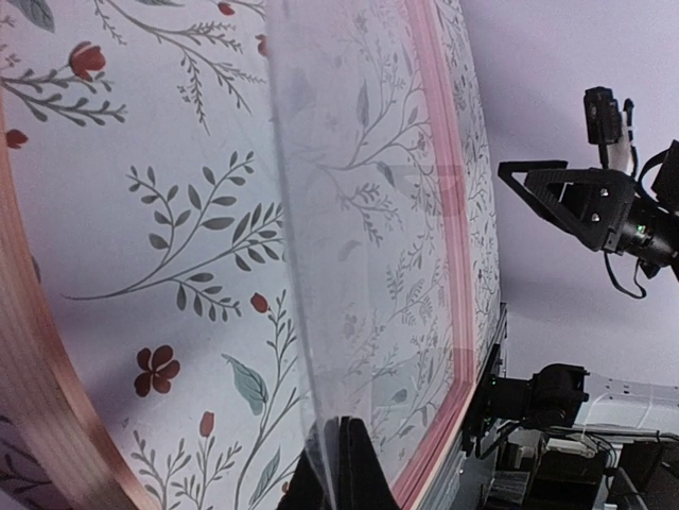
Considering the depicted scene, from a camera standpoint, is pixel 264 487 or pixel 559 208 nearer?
pixel 264 487

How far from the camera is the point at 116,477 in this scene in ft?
0.22

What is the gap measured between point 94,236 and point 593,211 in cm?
30.5

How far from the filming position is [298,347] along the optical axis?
151mm

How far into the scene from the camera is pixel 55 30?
0.07m

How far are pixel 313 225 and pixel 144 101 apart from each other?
0.09 metres

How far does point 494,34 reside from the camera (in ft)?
1.57

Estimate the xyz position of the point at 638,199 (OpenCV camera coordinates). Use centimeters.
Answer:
(28.4, -4.8, 25.6)

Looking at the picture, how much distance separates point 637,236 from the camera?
255 millimetres

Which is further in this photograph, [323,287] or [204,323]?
[323,287]

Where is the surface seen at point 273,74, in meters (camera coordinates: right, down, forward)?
(-0.026, -0.072, 0.136)

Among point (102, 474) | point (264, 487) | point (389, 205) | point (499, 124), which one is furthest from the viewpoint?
point (499, 124)

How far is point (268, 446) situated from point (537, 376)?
1.460 ft

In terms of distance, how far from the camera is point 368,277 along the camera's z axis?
200 mm

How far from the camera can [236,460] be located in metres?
0.12

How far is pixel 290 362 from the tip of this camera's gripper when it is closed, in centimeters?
5.7

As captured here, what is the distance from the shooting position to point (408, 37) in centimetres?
25.9

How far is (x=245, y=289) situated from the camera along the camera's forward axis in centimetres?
12.8

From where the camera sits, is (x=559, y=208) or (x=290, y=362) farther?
(x=559, y=208)

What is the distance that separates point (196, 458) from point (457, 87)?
42.5 cm

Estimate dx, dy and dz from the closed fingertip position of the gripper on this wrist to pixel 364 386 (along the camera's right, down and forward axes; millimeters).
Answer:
(16, 26, 104)

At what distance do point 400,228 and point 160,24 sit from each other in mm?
183

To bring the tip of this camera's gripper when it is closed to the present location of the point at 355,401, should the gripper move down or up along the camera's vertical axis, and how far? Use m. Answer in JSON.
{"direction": "down", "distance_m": 0.032}

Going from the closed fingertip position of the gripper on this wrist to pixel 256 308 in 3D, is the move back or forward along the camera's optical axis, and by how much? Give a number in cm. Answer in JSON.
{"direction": "forward", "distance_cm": 3.8}

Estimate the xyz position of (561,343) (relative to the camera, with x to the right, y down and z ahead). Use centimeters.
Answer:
(44.0, 18.3, 59.7)

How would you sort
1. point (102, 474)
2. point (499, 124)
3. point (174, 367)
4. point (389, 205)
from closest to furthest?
point (102, 474), point (174, 367), point (389, 205), point (499, 124)

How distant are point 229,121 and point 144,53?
4.0cm
